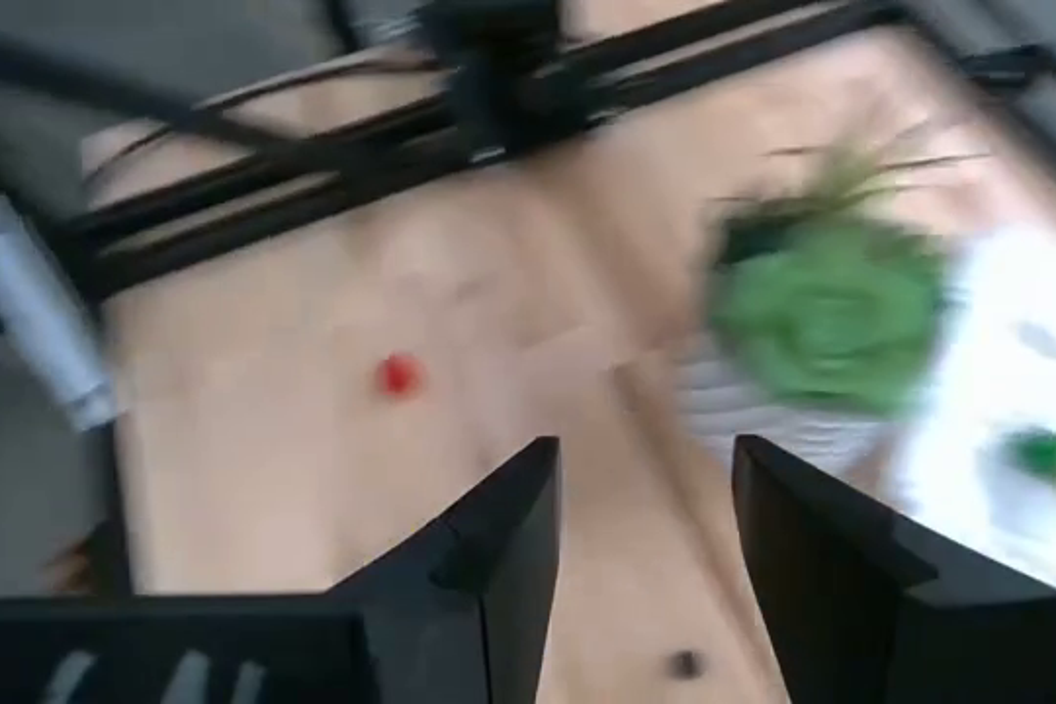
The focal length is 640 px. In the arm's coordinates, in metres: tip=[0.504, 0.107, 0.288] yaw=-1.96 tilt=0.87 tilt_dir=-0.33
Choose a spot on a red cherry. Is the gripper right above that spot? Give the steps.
Red cherry: pixel (397, 372)
Going straight down, the gripper lands at: (653, 631)
Offset right in the image ≈ -0.167 m
Offset up in the image ≈ 0.163 m
Image right, in the arm's axes = (cos(yaw), sin(yaw)) = (cos(-1.96), sin(-1.96)) = (-0.379, -0.925)
Image up, in the arm's axes = (-sin(yaw), cos(yaw)) = (0.925, -0.379)
Move = offset right * image right + offset up * image up = -0.167 * (-0.379, -0.925) + 0.163 * (0.925, -0.379) = (0.214, 0.093) m
Target = tip + move = (0.504, 0.107) + (0.214, 0.093) = (0.718, 0.200) m
Distance to move = sqrt(0.214^2 + 0.093^2) = 0.233 m
Lined up (within 0.02 m)? 0.233 >= 0.02, so no
